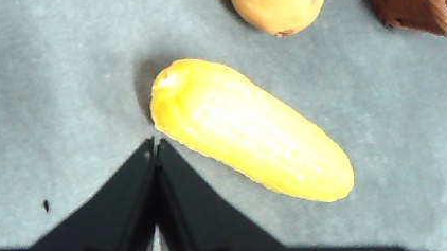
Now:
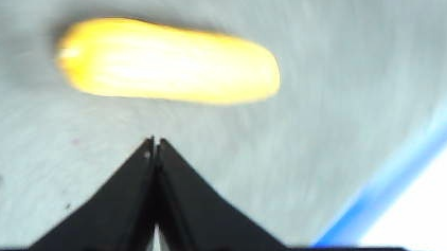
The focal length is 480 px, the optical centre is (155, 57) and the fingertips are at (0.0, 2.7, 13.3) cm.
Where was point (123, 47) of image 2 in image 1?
[224, 90]
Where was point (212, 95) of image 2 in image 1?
[281, 181]
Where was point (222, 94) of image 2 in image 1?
[292, 184]
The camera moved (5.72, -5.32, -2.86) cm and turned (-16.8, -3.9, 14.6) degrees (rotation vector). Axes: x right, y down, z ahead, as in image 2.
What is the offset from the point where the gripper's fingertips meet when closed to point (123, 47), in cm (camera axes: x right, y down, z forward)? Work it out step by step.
Same point in image 1: (224, 90)
Lens distortion: small
With the camera's turn undone = (224, 90) rotated by (16.8, 3.9, -14.6) degrees = (248, -76)
Disparity in x = 248 - 123 = 125 px
Pixels from centre = 248 - 155 = 93 px
Depth = (focal length * move right - pixels from centre * move ahead) / disparity = (480 * 5.72 - 93 * (-2.86)) / 125 = (2745.6 - (-265.98)) / 125 = 3011.58 / 125 = 24.1 cm
Right of the camera = (x - centre x) * depth / focal length = (123 - 155) * 24.1 / 480 = -1.6 cm
Down from the camera = (y - centre y) * depth / focal length = (47 - 57) * 24.1 / 480 = -0.5 cm
From the fingertips = (right, down, depth) - fingertips = (-1.6, -0.5, 24.1) - (0.0, 2.7, 13.3) = (-1.6, -3.2, 10.8) cm
Would the fingertips close on that exact spot? no
